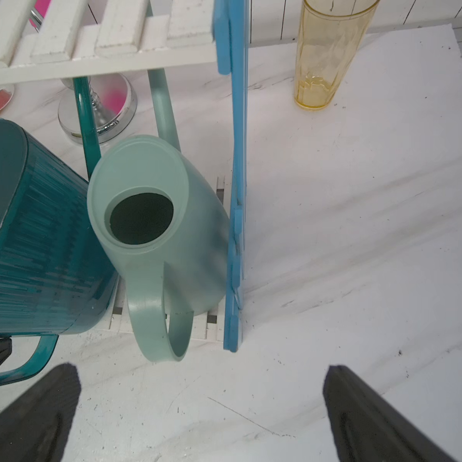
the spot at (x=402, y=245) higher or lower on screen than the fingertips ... higher
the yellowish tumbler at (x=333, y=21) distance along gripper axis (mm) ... 294
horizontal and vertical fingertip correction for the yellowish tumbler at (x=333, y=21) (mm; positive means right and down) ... 142, -154
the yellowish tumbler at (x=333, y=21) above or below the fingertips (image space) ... above
